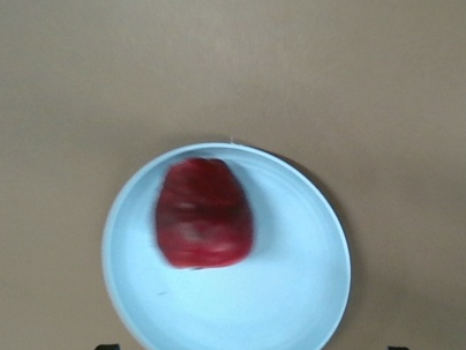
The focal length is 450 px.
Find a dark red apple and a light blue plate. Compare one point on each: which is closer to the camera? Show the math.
Dark red apple: pixel (203, 214), depth ≈ 27.9 cm
Light blue plate: pixel (226, 326), depth ≈ 37.7 cm
Depths: 27.9 < 37.7
Closer: dark red apple
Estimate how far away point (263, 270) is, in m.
0.360
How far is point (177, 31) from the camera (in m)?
0.332
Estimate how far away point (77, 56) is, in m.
0.346
